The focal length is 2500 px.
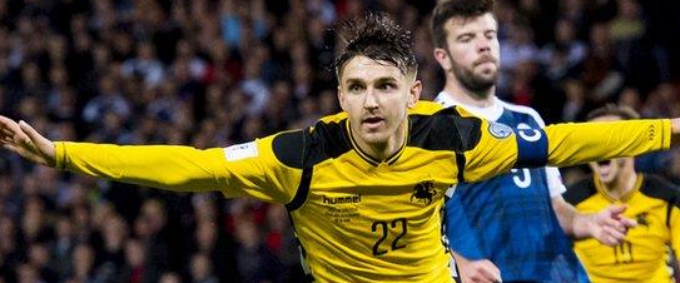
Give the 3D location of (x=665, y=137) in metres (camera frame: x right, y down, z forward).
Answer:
(1.34, -0.02, 10.29)

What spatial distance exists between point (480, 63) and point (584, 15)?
1379 cm

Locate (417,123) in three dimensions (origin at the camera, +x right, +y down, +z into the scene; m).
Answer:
(0.34, -0.08, 10.79)

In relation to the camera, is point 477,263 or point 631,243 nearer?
point 477,263

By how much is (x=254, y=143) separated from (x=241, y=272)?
13285mm

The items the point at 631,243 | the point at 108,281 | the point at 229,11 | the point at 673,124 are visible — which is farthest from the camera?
the point at 229,11

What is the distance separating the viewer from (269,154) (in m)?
10.2

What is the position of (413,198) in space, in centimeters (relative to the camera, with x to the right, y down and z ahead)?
(31, 24, 1057)

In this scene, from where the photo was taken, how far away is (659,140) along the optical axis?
33.8 feet

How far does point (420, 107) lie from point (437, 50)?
2.47 m

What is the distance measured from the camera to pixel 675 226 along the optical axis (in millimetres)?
13759

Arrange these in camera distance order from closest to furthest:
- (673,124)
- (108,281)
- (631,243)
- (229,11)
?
(673,124) → (631,243) → (108,281) → (229,11)

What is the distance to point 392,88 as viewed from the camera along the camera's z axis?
10.3 meters

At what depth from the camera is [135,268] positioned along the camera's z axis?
24.3 metres

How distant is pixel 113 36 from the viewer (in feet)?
99.1

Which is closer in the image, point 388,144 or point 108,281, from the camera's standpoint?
point 388,144

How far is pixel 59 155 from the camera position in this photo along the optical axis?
9522 mm

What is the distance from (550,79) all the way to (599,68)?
52cm

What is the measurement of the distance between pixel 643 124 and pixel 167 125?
17.0 meters

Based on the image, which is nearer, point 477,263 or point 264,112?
point 477,263

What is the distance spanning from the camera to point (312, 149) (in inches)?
409

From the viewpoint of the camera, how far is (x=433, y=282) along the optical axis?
35.6ft

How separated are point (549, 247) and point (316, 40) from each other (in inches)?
619
